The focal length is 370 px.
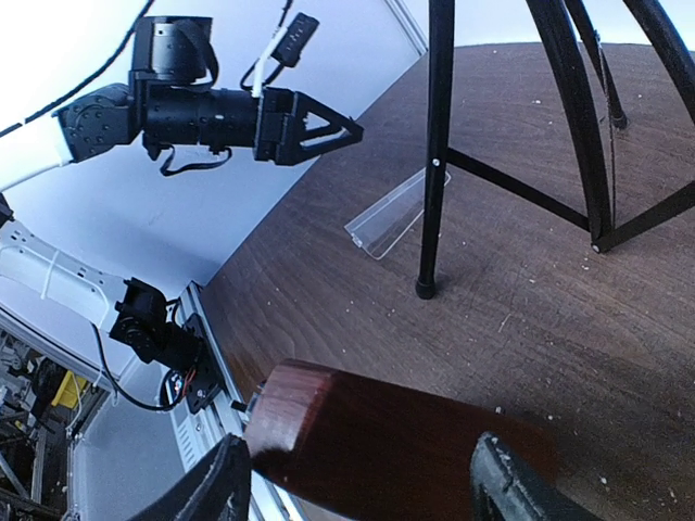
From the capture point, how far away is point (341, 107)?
720mm

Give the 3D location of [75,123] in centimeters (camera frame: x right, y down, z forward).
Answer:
(-25.3, -12.3, 25.4)

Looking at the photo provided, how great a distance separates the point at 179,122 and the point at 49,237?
17.59 inches

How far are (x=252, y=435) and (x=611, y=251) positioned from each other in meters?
0.29

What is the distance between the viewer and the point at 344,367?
35.2 centimetres

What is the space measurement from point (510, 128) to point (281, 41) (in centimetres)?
29.1

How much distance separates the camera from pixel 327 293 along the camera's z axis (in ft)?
1.42

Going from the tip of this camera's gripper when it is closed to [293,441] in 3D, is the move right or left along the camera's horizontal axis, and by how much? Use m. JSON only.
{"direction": "left", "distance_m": 0.018}

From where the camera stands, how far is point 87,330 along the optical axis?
591 mm

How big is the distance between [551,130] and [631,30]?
252 millimetres

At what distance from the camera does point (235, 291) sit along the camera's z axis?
0.56m

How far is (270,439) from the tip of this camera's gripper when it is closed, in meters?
0.03

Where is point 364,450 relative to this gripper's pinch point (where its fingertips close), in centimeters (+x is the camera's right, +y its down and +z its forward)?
(0.2, 0.1, 0.5)

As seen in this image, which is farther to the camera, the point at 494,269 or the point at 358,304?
the point at 358,304

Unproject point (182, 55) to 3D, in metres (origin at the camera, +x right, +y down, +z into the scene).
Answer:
(-0.146, -0.175, 0.262)

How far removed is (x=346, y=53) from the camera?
0.68 meters

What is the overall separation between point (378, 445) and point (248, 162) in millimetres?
639

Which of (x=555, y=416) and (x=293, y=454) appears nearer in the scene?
(x=293, y=454)

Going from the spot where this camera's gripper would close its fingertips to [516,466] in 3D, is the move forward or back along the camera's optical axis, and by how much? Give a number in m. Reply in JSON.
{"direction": "back", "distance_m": 0.024}

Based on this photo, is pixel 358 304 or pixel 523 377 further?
pixel 358 304

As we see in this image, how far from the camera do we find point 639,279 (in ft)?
0.74

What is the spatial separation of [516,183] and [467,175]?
18.4cm

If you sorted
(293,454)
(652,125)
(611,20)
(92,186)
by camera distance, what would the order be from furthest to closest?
(92,186)
(611,20)
(652,125)
(293,454)

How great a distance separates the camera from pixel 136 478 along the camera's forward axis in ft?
1.40

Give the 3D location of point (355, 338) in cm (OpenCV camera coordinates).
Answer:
(0.3, 8.1, 36.7)

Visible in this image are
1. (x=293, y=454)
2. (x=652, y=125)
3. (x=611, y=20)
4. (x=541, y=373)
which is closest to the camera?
(x=293, y=454)

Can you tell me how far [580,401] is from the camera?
20.8 cm
